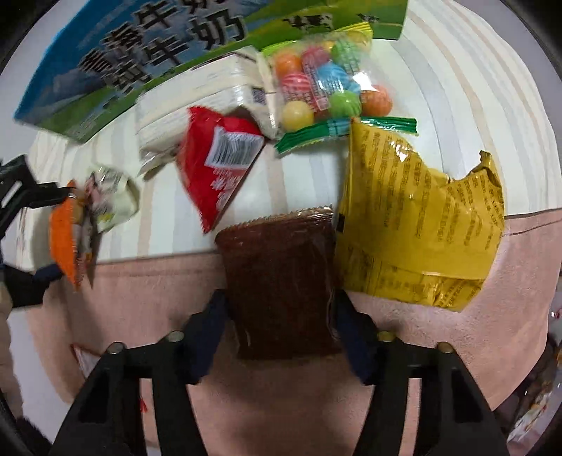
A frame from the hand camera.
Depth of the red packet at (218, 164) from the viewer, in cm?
roughly 10.5cm

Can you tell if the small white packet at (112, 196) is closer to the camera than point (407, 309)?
no

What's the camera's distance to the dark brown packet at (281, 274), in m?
roughly 0.103m

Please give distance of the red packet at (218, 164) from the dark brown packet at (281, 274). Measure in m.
roughly 0.065m

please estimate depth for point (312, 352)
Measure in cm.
roughly 10.3cm

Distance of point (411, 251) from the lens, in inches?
roughly 2.9in

